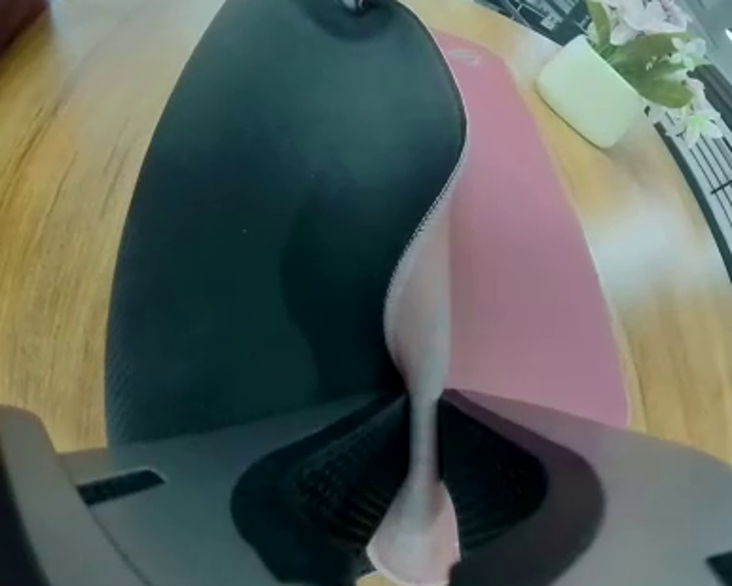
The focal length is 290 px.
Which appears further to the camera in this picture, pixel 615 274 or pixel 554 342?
pixel 615 274

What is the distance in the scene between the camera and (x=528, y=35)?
29.9 cm

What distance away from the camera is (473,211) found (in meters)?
0.15

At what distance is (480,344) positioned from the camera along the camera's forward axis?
13.2 centimetres

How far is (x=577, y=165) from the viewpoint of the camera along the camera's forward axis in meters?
0.21

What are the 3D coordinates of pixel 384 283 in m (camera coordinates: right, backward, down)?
(0.008, -0.123, -0.004)

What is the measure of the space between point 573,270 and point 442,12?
34.0 centimetres

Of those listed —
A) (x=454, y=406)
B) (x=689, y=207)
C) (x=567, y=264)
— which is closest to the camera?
(x=454, y=406)

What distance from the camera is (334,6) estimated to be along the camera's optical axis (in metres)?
0.16

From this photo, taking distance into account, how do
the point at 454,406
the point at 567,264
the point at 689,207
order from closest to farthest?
the point at 454,406 < the point at 567,264 < the point at 689,207

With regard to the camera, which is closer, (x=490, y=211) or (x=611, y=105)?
(x=490, y=211)

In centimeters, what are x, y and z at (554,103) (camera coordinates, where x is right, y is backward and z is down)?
(19.8, -22.2, -20.3)

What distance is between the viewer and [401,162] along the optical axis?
135 millimetres

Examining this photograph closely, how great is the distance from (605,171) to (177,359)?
1.249ft

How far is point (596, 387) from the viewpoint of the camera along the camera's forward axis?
0.460 ft

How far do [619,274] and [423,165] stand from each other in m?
0.19

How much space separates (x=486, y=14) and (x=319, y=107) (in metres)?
0.40

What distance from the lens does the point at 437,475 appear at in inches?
3.97

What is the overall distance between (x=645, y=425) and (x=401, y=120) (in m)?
0.27

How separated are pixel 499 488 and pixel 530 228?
0.499 ft

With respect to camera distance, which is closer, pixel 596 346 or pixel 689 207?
pixel 596 346

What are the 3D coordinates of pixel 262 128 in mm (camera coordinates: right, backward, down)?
(-56, -132, -82)

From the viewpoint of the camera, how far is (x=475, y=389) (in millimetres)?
125
